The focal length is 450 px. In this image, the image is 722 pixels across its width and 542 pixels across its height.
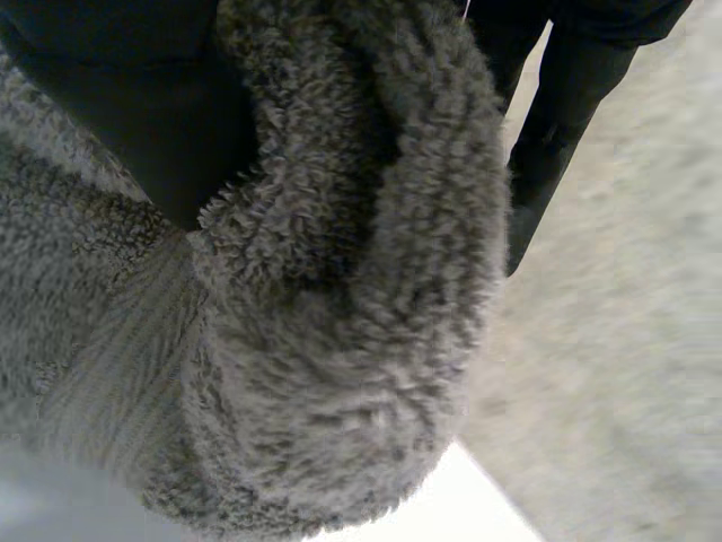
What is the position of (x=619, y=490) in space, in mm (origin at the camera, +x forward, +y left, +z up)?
(521, -311, -264)

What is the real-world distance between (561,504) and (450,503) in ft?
0.89

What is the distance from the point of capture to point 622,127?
1.873 ft

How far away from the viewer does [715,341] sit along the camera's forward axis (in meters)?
0.51

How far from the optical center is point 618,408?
53.3 centimetres

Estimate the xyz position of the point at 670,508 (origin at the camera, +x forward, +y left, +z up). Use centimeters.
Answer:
(50.1, -35.7, -27.4)

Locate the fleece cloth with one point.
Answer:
(339, 340)

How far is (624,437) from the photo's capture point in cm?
52.6

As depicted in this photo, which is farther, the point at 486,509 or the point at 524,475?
the point at 524,475

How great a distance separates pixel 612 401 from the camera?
536mm

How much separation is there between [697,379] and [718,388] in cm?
2.0

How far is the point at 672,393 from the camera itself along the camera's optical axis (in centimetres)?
51.4

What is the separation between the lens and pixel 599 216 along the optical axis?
0.57m

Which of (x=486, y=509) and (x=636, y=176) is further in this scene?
(x=636, y=176)

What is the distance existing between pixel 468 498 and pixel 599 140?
47.0 centimetres

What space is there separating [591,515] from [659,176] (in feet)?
1.38

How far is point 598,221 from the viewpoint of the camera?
1.862ft
